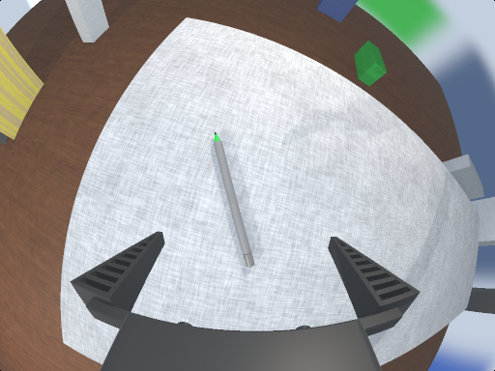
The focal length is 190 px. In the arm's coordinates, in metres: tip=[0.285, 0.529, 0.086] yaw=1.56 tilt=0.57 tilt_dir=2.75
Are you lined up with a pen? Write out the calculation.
Pen: at (233, 202)
Where the gripper would land: (227, 234)
Error right in the image ≈ 0.005 m
Error up in the image ≈ 0.031 m
Image right, in the arm's axes = (cos(yaw), sin(yaw)) = (cos(1.56), sin(1.56)) = (0.011, 1.000)
Image up, in the arm's axes = (-sin(yaw), cos(yaw)) = (-1.000, 0.011)
Move = error right × image right + error up × image up = 0.005 × (0.011, 1.000) + 0.031 × (-1.000, 0.011) = (-0.031, 0.005) m
New position = tip + move = (0.285, 0.529) + (-0.031, 0.005) = (0.254, 0.534) m
Length of the move = √((-0.031)² + 0.005²) = 0.031 m
Lined up (within 0.02 m)? 0.031 ≥ 0.02, so no
